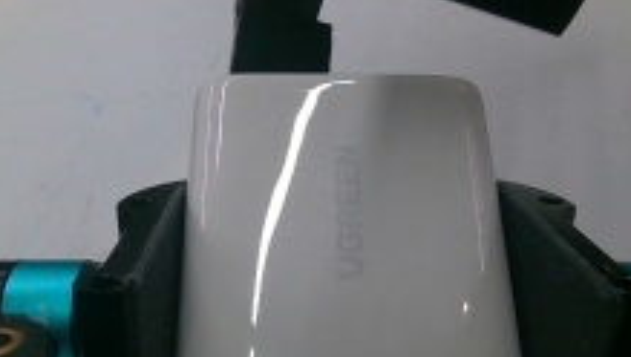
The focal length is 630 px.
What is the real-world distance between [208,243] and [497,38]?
255 millimetres

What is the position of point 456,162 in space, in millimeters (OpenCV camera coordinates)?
(18, -2, 84)

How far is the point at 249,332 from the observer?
2.84 inches

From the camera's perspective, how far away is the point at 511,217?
0.264ft

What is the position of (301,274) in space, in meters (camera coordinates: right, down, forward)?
(-0.002, 0.012, 0.075)

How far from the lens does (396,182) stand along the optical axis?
82 mm

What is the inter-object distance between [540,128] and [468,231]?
0.632 ft

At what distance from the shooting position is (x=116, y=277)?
6.2 cm

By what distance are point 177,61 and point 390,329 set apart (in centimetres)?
32.3

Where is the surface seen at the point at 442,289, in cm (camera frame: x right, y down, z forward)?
(1.5, 1.3, 7.5)

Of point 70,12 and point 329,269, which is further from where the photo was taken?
point 70,12

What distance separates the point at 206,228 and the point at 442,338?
32 mm

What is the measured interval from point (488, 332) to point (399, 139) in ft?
0.091

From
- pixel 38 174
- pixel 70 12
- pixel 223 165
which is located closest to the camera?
pixel 223 165

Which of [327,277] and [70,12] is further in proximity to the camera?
[70,12]

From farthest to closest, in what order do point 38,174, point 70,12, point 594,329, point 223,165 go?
point 70,12 > point 38,174 > point 223,165 > point 594,329

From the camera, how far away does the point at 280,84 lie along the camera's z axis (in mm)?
90

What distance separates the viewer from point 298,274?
75 millimetres

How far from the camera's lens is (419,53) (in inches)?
12.21

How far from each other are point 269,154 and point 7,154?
32.5cm

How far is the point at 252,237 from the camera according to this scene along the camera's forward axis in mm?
78

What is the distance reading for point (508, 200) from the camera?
83 millimetres

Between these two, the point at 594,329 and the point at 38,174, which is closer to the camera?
the point at 594,329
